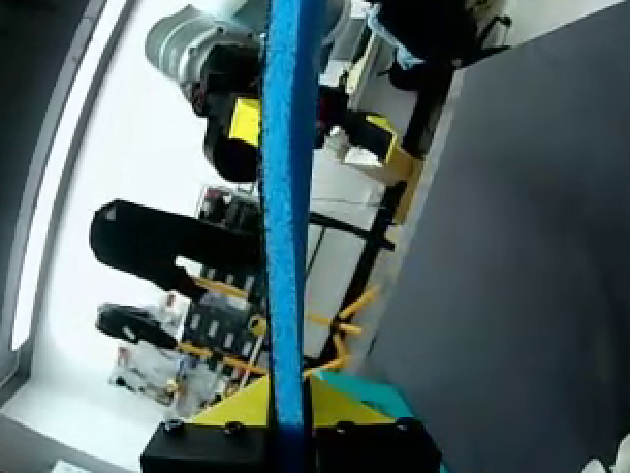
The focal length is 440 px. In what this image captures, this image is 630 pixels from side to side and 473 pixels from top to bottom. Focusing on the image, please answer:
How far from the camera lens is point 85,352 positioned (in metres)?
3.263

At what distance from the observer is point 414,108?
3007 millimetres

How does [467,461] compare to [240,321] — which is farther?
[240,321]

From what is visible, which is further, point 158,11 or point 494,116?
point 158,11

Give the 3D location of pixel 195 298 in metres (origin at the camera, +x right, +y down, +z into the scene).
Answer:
(-0.597, 0.315, 2.120)

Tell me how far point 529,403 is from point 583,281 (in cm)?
14.9

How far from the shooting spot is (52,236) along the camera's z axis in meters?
3.082

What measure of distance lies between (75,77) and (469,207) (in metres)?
2.805

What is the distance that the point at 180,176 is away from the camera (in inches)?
121.42

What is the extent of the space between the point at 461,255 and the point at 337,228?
237.7cm

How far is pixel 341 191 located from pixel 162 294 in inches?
62.56

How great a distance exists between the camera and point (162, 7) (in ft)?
9.398

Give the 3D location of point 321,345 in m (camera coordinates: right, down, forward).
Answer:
(0.055, 0.881, 3.444)

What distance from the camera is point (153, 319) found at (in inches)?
101.79

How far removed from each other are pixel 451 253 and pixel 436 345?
166mm

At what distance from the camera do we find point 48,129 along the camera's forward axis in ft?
8.356

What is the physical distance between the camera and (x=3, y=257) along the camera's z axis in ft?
8.660

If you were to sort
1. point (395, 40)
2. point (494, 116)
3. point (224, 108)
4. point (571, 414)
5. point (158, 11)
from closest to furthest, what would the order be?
point (224, 108) < point (571, 414) < point (494, 116) < point (395, 40) < point (158, 11)

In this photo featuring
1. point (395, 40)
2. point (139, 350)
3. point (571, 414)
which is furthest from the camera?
point (139, 350)

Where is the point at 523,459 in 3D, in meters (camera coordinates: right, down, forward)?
(0.233, 0.249, 0.400)

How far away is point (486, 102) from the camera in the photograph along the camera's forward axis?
0.776 m

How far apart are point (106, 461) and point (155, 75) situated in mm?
3024

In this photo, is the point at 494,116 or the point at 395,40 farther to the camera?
the point at 395,40
